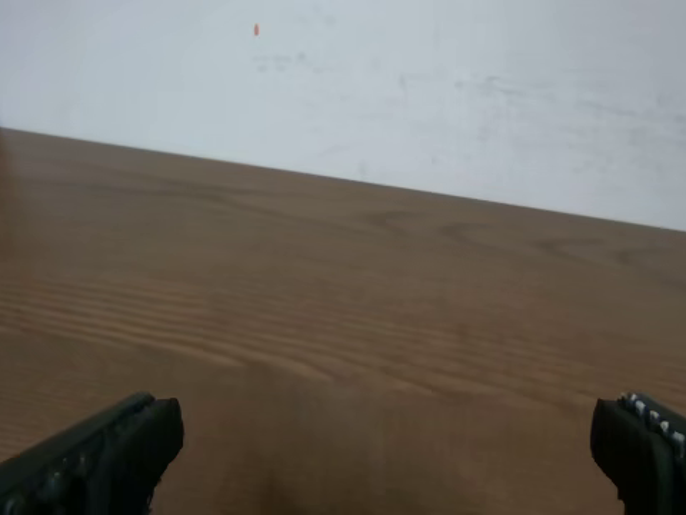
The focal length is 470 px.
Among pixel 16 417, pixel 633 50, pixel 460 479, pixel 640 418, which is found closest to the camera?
pixel 640 418

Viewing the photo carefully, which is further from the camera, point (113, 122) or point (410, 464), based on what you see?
point (113, 122)

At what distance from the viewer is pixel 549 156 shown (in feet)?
1.85

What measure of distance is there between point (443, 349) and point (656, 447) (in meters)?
0.29

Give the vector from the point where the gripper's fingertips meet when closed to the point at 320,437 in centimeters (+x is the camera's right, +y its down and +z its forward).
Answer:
(-2.2, 7.5, 18.9)

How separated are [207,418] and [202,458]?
0.03 metres

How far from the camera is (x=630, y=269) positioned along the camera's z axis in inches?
19.03

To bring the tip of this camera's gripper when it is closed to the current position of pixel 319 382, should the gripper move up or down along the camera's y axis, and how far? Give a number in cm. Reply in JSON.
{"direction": "down", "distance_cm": 5.2}

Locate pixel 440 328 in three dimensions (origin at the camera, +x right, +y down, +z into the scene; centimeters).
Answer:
(8.1, 5.8, 37.7)

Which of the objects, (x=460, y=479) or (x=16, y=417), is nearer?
(x=460, y=479)

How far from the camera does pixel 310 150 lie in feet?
2.00

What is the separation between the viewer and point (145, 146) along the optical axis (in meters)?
0.64

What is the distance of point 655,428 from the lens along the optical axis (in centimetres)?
7.3

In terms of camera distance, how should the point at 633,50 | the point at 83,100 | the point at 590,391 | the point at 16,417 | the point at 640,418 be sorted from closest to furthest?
the point at 640,418
the point at 16,417
the point at 590,391
the point at 633,50
the point at 83,100

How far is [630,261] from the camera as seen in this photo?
502 millimetres

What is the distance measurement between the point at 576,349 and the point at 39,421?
0.38 m

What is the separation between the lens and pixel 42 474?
0.07 meters

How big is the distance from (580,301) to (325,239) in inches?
10.21

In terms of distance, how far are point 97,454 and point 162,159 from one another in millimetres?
601

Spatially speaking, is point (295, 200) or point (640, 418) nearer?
point (640, 418)

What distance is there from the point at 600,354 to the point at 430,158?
1.058 feet

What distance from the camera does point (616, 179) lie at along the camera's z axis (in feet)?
1.85

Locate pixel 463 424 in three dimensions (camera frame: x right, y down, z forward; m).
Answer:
(0.079, 0.109, 0.297)

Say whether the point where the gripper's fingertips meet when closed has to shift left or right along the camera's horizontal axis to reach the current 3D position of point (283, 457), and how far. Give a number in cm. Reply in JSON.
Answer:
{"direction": "left", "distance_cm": 4.2}

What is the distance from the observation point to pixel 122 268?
1.360 ft

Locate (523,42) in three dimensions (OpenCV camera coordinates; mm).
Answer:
(205, -244, 506)

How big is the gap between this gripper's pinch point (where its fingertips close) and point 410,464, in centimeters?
20.0
